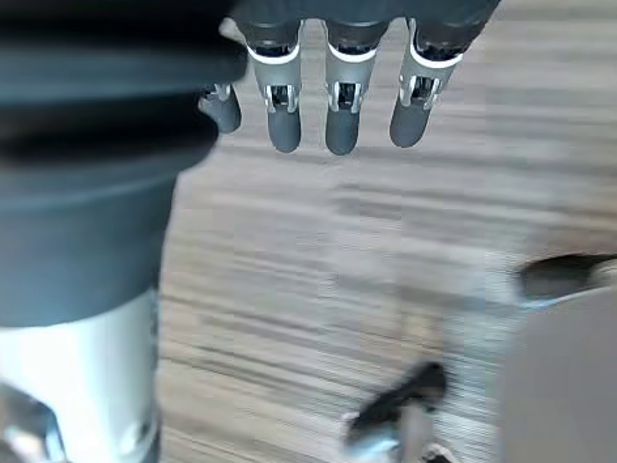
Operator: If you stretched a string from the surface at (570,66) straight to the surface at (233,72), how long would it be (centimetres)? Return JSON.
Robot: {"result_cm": 64.2}
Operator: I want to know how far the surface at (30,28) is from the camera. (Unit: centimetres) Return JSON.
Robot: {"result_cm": 4.4}
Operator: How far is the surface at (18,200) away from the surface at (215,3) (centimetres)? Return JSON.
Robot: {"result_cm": 3.8}
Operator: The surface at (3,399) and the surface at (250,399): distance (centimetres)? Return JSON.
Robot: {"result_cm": 78.6}
